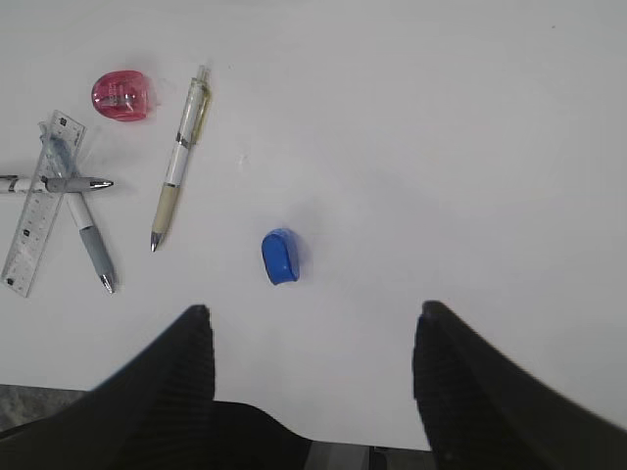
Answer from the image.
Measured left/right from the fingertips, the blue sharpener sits 0.018 m left.
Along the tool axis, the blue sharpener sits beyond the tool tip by 0.195 m.
